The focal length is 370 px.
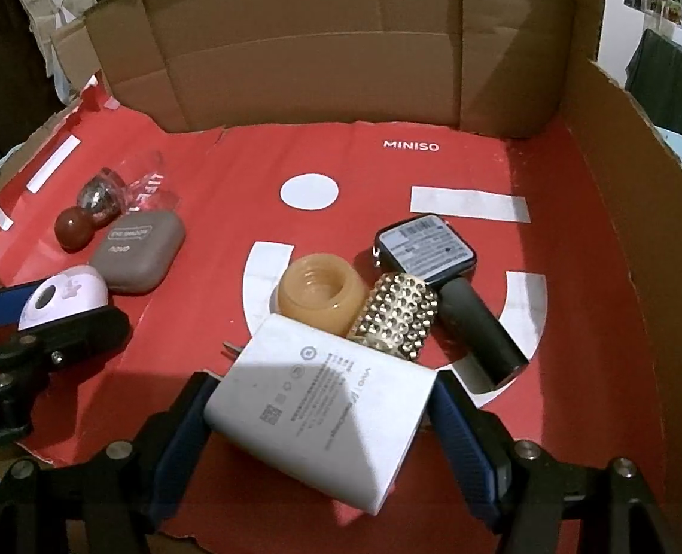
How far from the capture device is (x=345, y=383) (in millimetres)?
100

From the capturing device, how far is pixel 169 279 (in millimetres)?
166

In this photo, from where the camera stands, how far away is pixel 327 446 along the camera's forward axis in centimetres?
8.8

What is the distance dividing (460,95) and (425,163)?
0.179 feet

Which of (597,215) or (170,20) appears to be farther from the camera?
(170,20)

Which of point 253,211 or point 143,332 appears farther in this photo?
point 253,211

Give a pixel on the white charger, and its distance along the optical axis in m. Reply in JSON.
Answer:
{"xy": [320, 417], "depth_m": 0.093}

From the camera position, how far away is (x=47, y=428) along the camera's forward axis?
0.113 metres

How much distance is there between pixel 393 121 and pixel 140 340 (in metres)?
0.204

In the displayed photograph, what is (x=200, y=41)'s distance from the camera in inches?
8.05

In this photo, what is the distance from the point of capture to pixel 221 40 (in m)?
0.203

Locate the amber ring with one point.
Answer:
(320,295)

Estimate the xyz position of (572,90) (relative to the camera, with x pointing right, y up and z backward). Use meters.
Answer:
(0.139, 0.111, -0.166)

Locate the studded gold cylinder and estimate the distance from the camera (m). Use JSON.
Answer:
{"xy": [395, 316], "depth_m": 0.121}

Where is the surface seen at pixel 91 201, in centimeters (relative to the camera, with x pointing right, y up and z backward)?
(-15.4, 4.8, -18.7)

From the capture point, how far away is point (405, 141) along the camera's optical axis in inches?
8.78

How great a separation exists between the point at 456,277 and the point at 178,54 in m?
0.244

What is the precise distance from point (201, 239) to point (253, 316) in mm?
62

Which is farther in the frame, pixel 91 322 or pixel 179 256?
pixel 179 256

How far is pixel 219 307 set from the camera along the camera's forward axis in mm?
154
